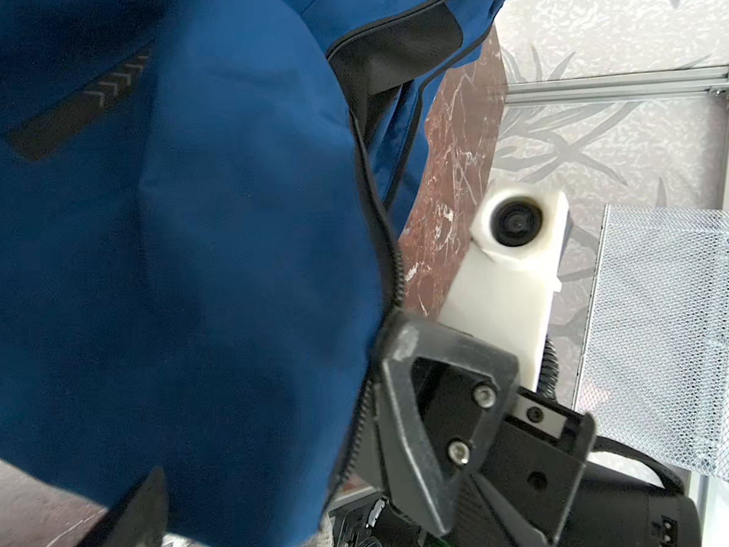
How far does the camera sit from the surface at (552, 11)? I need it in cm. Reply in plain English.
Close to 73.5 centimeters.
From where this photo was taken, how far away is the surface at (419, 492)? I need it in cm. Reply in plain English.
It's 13.5 centimeters away.
Determine whether the surface at (586, 95) is located at a distance greater than 200 centimeters from the camera.
No.
